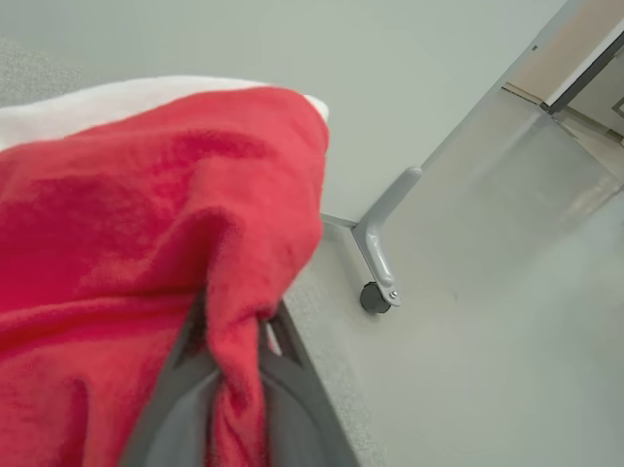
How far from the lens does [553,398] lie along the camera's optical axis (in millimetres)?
1287

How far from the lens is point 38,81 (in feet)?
0.96

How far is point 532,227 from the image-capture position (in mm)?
2037

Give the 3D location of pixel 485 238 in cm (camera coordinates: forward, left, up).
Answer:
(174.2, -56.9, -2.2)

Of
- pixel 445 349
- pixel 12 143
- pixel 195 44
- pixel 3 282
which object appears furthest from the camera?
pixel 445 349

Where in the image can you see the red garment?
[7,295]

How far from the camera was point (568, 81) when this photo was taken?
4367 millimetres

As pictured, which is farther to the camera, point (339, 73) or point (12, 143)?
point (339, 73)

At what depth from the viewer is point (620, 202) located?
327.4 centimetres

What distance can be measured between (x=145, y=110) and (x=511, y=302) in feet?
5.10

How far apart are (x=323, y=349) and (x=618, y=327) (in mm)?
1873

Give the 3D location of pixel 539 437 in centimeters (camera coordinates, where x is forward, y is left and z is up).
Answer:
(113.9, -49.5, -45.3)

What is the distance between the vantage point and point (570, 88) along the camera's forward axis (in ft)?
14.36

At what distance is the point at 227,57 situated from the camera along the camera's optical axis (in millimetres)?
711

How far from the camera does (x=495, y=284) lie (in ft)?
5.12

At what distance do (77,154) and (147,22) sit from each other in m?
0.61

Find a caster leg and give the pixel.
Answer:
(379, 259)

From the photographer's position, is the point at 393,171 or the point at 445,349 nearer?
the point at 393,171

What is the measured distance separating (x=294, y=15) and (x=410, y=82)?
0.24 meters
